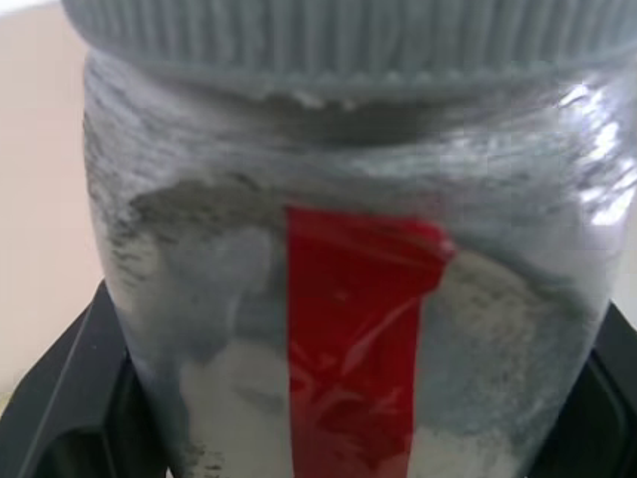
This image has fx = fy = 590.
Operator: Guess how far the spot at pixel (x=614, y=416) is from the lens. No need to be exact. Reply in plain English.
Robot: The spot at pixel (x=614, y=416) sits 6 centimetres from the camera.
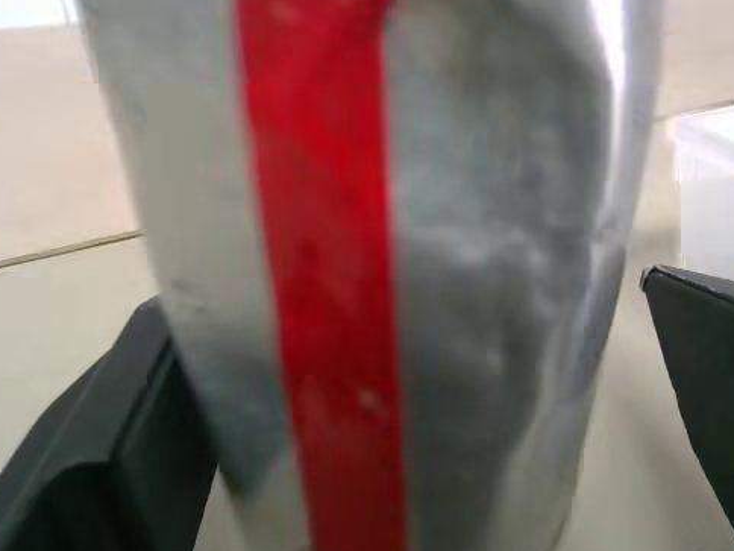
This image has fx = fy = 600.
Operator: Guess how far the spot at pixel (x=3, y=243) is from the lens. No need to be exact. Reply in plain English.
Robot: The spot at pixel (x=3, y=243) sits 19 centimetres from the camera.
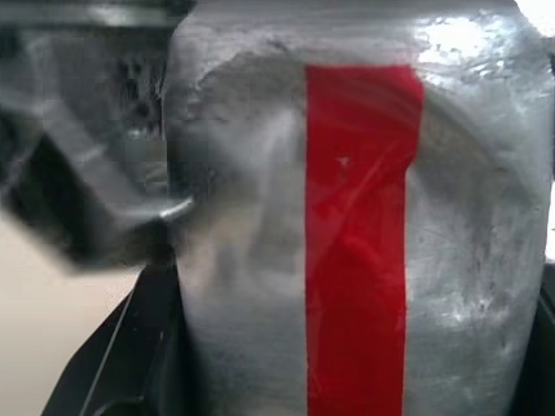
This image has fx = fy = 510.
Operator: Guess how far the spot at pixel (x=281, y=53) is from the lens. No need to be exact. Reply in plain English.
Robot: The spot at pixel (x=281, y=53) sits 6 centimetres from the camera.
